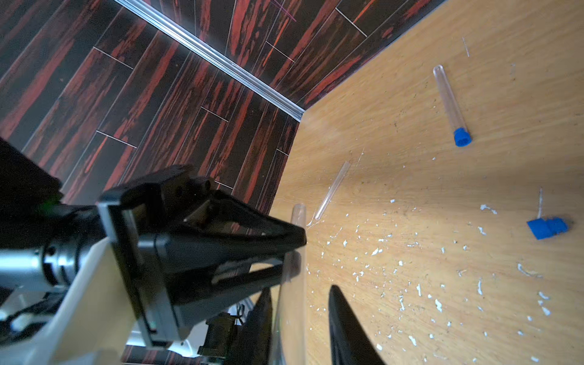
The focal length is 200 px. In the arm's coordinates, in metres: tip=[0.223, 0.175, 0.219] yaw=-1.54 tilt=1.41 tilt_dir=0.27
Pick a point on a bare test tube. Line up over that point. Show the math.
Bare test tube: at (331, 189)
Spot straight below the gripper: (500, 354)
Error right in the picture ~ -0.155 m
Error up in the picture ~ 0.313 m
Picture right, in the arm's axes = (cos(yaw), sin(yaw)) = (cos(-1.54), sin(-1.54)) = (0.031, -1.000)
Picture up, in the arm's axes = (-sin(yaw), cos(yaw)) = (1.000, 0.031)
Move = error right * picture right + error up * picture up = -0.155 * (0.031, -1.000) + 0.313 * (1.000, 0.031) = (0.308, 0.165) m
Goal = tip + move = (0.223, 0.175) + (0.308, 0.165) = (0.531, 0.340) m
Length of the move = sqrt(0.308**2 + 0.165**2) = 0.349 m
Lined up already (within 0.02 m)? 0.349 >= 0.02, so no
